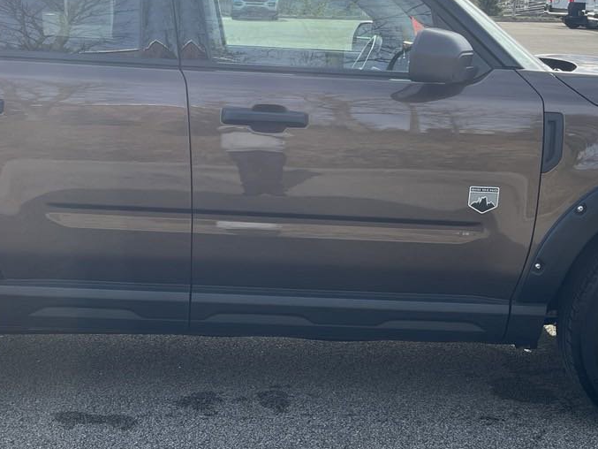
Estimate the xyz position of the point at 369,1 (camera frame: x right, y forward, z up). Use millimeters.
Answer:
(254, 3883, 807)

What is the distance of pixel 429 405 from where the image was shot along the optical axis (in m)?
4.27

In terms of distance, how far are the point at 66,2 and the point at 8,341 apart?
177cm

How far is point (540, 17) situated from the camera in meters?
46.0

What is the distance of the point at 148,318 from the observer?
391 cm

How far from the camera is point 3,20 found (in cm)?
381

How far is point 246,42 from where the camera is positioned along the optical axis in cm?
383

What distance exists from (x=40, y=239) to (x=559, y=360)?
230 cm

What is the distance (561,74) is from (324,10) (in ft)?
2.94

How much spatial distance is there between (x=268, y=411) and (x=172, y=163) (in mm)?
1071

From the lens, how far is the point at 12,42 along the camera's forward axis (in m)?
3.80

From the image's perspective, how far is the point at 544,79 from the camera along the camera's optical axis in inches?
153

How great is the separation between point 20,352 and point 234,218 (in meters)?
1.49

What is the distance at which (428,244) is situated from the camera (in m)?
3.86

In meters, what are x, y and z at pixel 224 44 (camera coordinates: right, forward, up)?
(-0.27, 3.82, 0.64)

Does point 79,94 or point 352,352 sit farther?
point 352,352

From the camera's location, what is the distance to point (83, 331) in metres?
3.97

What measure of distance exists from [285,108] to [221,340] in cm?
159

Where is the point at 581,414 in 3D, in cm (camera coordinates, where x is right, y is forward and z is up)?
(111, 423, -75)

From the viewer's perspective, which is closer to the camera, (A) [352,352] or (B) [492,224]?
(B) [492,224]
